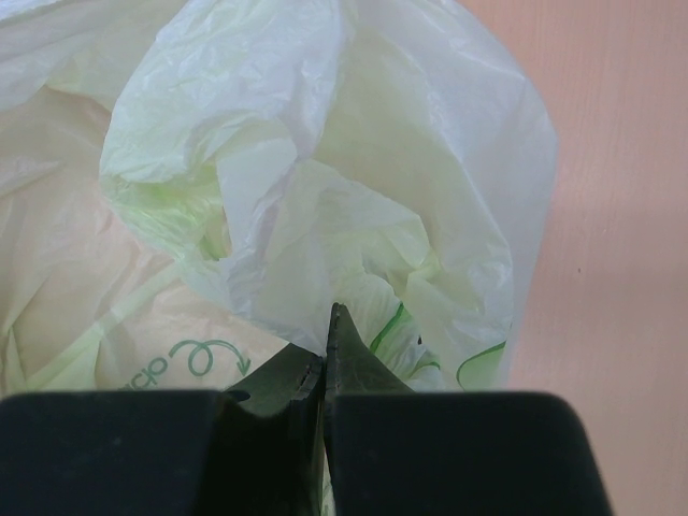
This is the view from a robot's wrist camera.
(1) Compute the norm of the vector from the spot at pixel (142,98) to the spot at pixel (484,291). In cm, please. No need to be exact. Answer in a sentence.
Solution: A string stretched from the spot at pixel (142,98) to the spot at pixel (484,291) would measure 15 centimeters.
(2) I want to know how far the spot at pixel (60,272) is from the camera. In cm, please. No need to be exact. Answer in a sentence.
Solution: The image puts the spot at pixel (60,272) at a depth of 22 centimeters.
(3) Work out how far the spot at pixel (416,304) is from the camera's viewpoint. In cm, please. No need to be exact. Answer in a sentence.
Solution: In this image, the depth of the spot at pixel (416,304) is roughly 18 centimeters.
